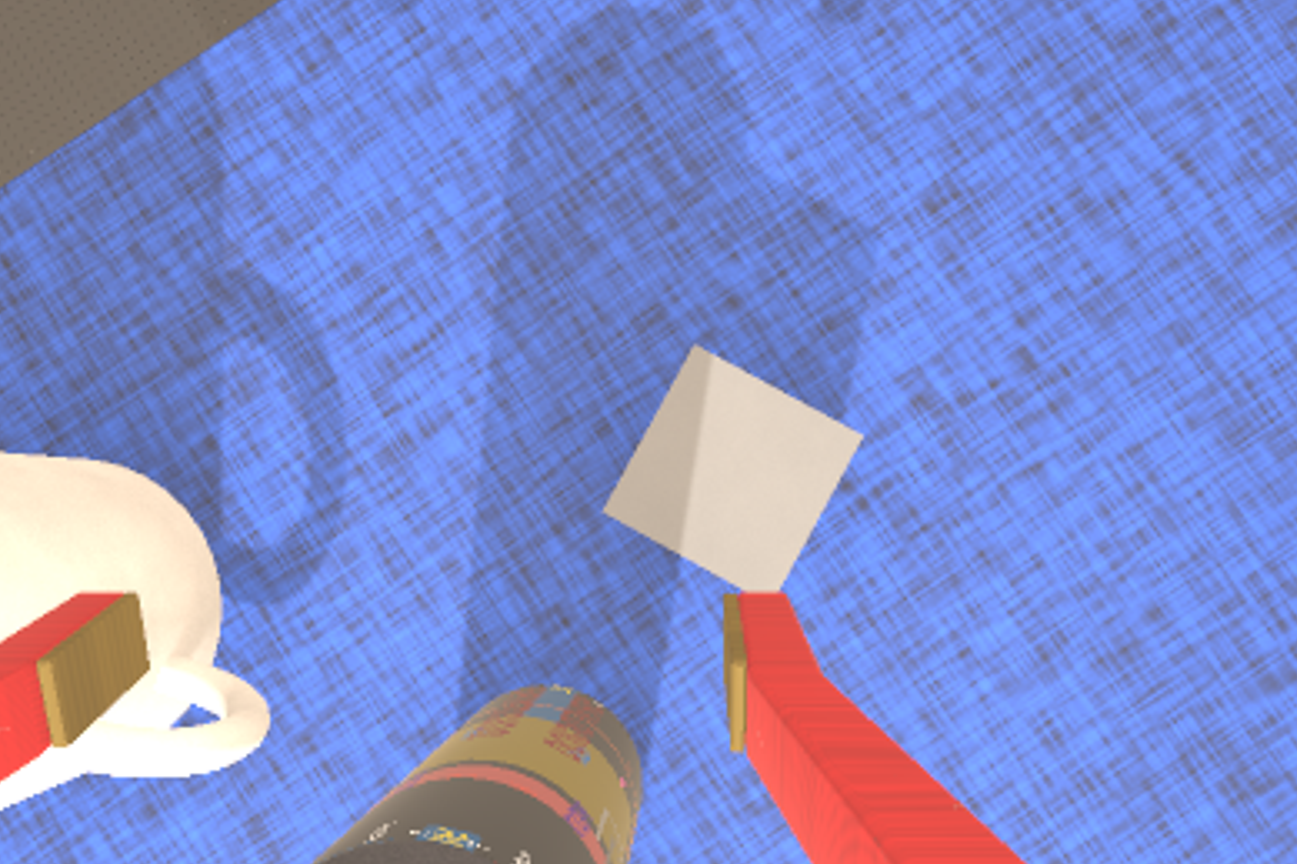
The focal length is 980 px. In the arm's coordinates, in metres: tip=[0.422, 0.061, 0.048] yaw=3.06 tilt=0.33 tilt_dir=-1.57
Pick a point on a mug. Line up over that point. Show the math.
Mug: at (5, 578)
Going straight down, the gripper lands at: (547, 578)
Gap right in the picture: about -0.095 m
Gap up in the picture: about 0.005 m
Picture right, in the arm's axes = (cos(yaw), sin(yaw)) = (cos(3.06), sin(3.06)) = (-0.997, 0.082)
Picture up, in the arm's axes = (-sin(yaw), cos(yaw)) = (-0.082, -0.997)
Move = gap right * picture right + gap up * picture up = -0.095 * (-0.997, 0.082) + 0.005 * (-0.082, -0.997) = (0.094, -0.013) m
Target = tip + move = (0.422, 0.061) + (0.094, -0.013) = (0.516, 0.048) m
Length of the move = sqrt(0.094^2 + (-0.013)^2) = 0.095 m
Lined up to begin with (within 0.02 m)? 0.095 >= 0.02, so no
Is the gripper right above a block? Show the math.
Block: at (731, 475)
Going straight down, the gripper lands at: (547, 578)
Gap right in the picture: about 0.050 m
Gap up in the picture: about 0.027 m
Picture right, in the arm's axes = (cos(yaw), sin(yaw)) = (cos(3.06), sin(3.06)) = (-0.997, 0.082)
Picture up, in the arm's axes = (-sin(yaw), cos(yaw)) = (-0.082, -0.997)
Move = gap right * picture right + gap up * picture up = 0.050 * (-0.997, 0.082) + 0.027 * (-0.082, -0.997) = (-0.052, -0.023) m
Target = tip + move = (0.422, 0.061) + (-0.052, -0.023) = (0.370, 0.038) m
Length of the move = sqrt((-0.052)^2 + (-0.023)^2) = 0.057 m
Lined up (within 0.02 m)? 0.057 >= 0.02, so no
